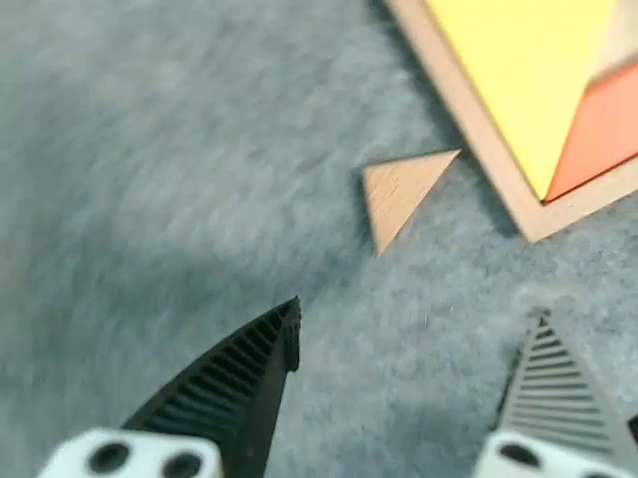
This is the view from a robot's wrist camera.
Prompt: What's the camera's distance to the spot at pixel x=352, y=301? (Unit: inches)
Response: 7.4

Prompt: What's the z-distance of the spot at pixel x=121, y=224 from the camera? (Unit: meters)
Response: 0.203

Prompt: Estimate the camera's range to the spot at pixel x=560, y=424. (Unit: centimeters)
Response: 7.8

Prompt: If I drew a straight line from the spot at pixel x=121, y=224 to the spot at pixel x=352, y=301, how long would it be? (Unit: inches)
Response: 4.3

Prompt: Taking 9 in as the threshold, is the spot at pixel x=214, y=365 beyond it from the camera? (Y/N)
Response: N.

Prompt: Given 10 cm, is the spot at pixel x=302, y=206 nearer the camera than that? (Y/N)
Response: N.

